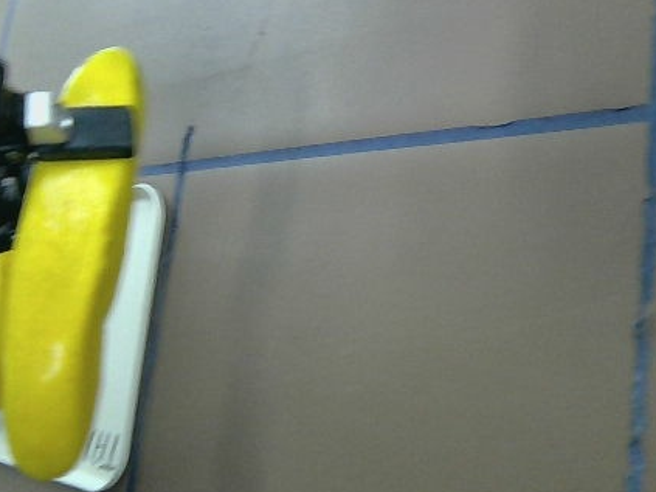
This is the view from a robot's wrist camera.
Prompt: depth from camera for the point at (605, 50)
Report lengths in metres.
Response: 0.410 metres

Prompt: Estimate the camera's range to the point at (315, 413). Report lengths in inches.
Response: 19.5 inches

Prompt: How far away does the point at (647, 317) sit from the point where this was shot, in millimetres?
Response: 369 millimetres

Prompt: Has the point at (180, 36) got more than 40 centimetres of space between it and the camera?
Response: yes

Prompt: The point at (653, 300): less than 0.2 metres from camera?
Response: no

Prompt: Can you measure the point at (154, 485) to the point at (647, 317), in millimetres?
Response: 405 millimetres

